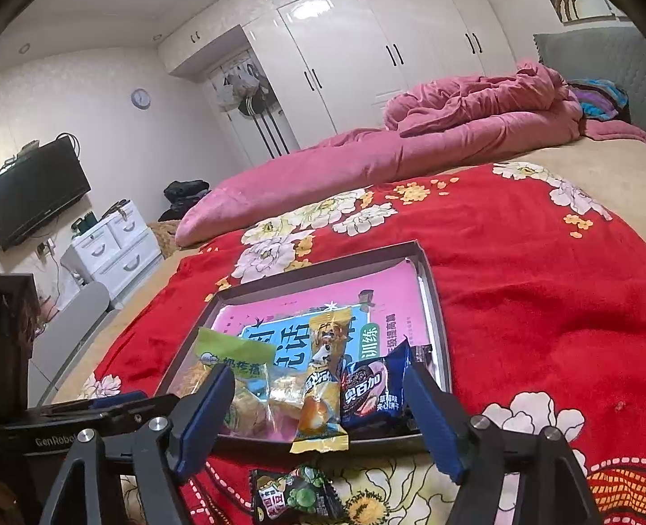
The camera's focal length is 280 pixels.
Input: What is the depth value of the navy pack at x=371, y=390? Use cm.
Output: 16.3 centimetres or so.
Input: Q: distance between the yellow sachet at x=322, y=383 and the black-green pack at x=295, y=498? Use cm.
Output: It's about 8.2 centimetres.
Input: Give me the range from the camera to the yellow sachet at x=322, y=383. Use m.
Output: 0.171 metres.
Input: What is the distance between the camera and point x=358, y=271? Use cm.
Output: 34.0 centimetres or so.
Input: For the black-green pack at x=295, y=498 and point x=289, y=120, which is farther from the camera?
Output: Looks like point x=289, y=120.
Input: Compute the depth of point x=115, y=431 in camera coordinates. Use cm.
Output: Its depth is about 9.5 centimetres.
